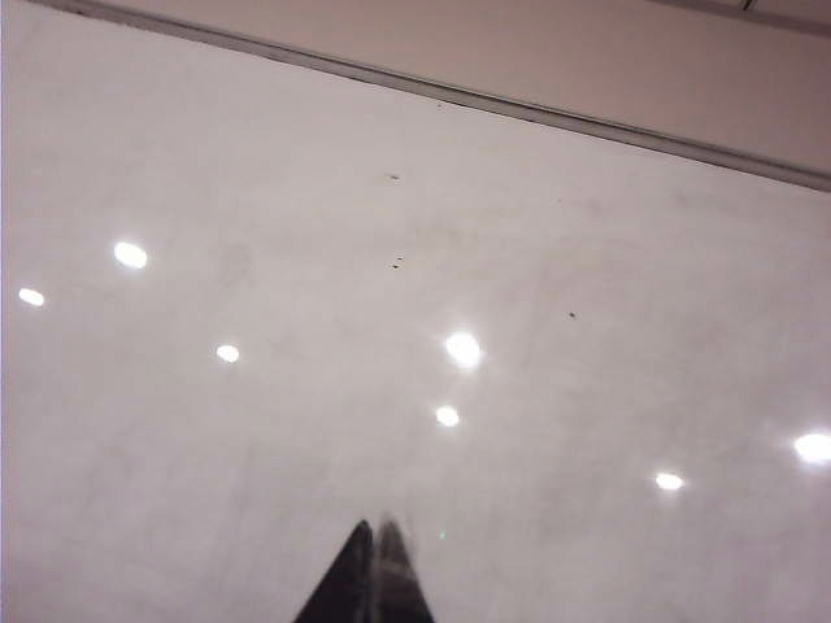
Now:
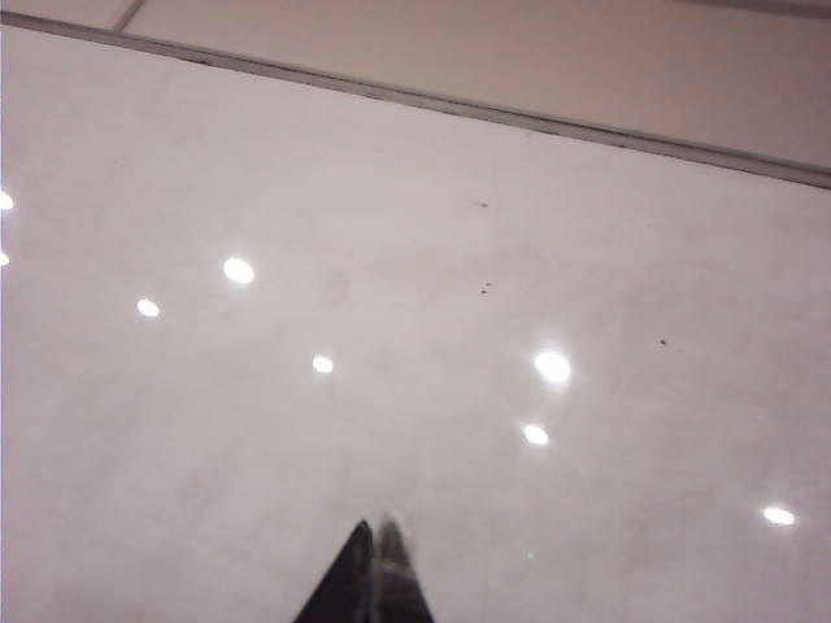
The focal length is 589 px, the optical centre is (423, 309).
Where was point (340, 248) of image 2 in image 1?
[241, 222]
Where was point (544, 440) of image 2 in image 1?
[456, 420]
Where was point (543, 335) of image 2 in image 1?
[455, 313]
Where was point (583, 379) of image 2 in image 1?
[495, 357]
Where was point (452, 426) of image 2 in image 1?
[363, 407]
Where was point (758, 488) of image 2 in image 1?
[662, 456]
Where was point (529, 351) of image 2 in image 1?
[440, 330]
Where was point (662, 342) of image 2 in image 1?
[572, 315]
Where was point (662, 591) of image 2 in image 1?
[573, 561]
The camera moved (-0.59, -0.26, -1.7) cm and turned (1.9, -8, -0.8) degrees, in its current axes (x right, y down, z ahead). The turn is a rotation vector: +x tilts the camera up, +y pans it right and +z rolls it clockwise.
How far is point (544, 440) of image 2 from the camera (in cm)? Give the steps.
Match in image 1: (456, 420)
Lens distortion: small
With the camera's turn undone = (456, 420) rotated by (-1.9, 8, 0.8) degrees = (538, 444)
Parallax in x = 538 - 544 = -6 px, too small to triangulate
Estimated depth ≈ 39.5 cm
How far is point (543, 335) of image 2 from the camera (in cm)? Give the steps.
Match in image 1: (455, 313)
Lens distortion: small
With the camera's turn undone = (455, 313) rotated by (-1.9, 8, 0.8) degrees = (539, 334)
Parallax in x = 539 - 543 = -4 px, too small to triangulate
Estimated depth ≈ 42.6 cm
